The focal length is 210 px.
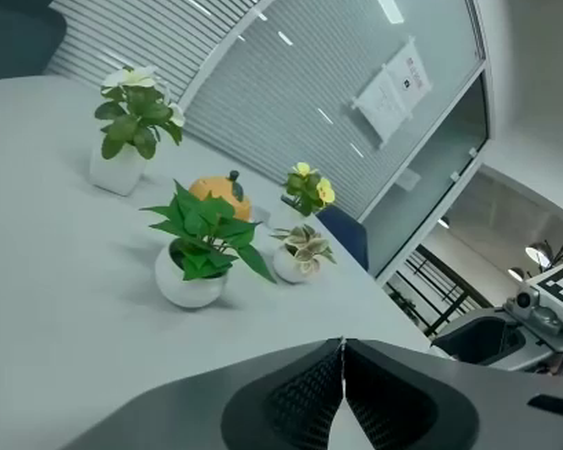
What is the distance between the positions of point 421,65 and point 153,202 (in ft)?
4.240

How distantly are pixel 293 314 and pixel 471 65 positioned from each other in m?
1.837

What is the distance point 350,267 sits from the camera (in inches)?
21.22

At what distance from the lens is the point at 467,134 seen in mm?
1517

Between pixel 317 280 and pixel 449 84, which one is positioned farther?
pixel 449 84

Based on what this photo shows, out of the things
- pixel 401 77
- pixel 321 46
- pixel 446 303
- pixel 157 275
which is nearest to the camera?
pixel 157 275

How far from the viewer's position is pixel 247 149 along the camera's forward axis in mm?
834

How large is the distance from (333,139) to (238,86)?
47.3 cm

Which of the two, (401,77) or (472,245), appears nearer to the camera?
(401,77)

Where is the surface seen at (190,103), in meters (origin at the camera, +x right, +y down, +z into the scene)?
(-0.328, -0.409, 0.674)

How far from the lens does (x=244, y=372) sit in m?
0.067

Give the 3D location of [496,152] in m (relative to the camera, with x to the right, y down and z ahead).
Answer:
(2.186, -0.848, 1.390)

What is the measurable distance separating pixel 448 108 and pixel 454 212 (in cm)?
262.4

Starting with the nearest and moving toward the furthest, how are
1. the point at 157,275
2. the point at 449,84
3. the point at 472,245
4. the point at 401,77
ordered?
the point at 157,275 → the point at 401,77 → the point at 449,84 → the point at 472,245

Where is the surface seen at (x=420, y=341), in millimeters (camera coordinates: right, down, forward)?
(297, 267, 353)

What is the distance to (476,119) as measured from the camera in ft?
4.333

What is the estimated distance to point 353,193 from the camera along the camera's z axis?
1149 millimetres

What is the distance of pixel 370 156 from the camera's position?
40.95 inches

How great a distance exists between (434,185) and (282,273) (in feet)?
6.927

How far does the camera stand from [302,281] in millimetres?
336

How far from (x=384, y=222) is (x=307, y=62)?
1723mm

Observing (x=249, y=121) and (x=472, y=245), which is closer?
(x=249, y=121)

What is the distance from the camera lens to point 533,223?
64.09 inches
